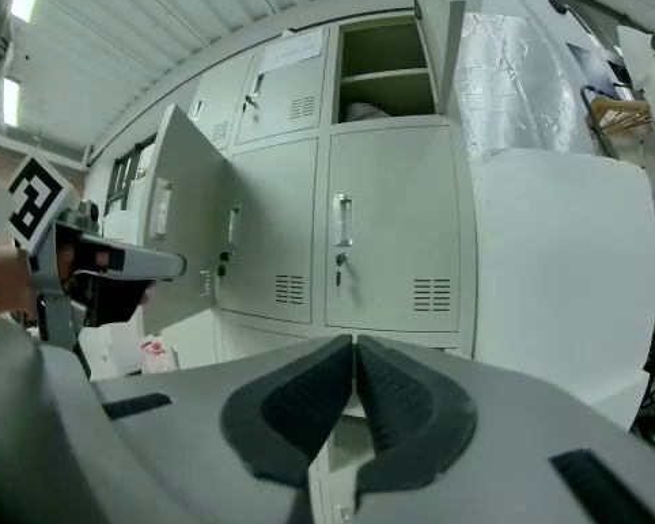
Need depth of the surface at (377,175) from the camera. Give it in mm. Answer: 380 millimeters
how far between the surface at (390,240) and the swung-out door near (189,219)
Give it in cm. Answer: 42.8 centimeters
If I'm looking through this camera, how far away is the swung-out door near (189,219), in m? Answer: 0.409 meters
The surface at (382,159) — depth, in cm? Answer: 37.5 centimeters
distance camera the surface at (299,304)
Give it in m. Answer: 0.445 meters
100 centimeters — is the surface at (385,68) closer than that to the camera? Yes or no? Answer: yes
